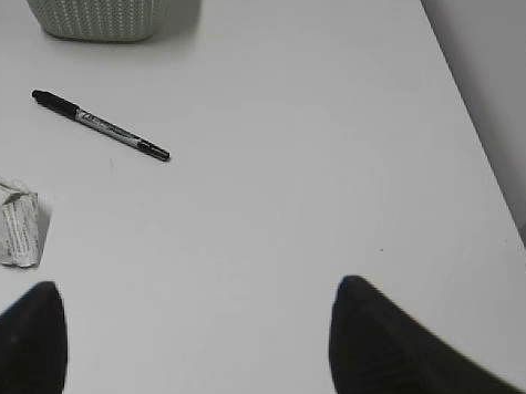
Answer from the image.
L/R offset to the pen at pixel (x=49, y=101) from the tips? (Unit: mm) left: 126
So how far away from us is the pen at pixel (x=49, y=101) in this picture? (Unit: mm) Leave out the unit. 474
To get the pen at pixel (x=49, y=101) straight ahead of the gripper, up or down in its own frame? down
